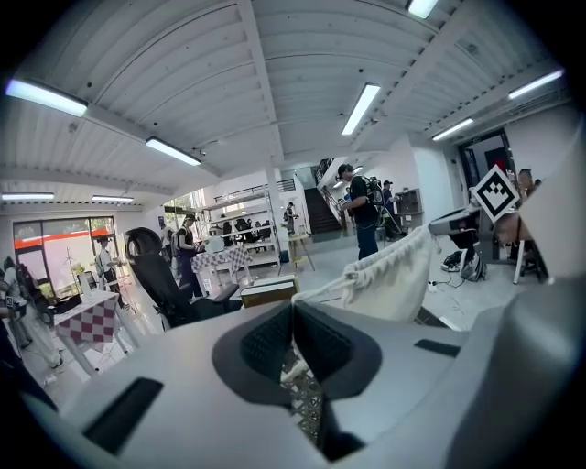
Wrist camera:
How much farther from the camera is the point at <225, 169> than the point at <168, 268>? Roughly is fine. 3.0 m.
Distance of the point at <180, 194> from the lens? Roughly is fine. 3.6 m.
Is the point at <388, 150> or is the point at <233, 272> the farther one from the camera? The point at <388, 150>.
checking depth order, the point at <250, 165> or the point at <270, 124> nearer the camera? The point at <270, 124>.
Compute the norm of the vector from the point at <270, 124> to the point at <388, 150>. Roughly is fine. 3.8 m.
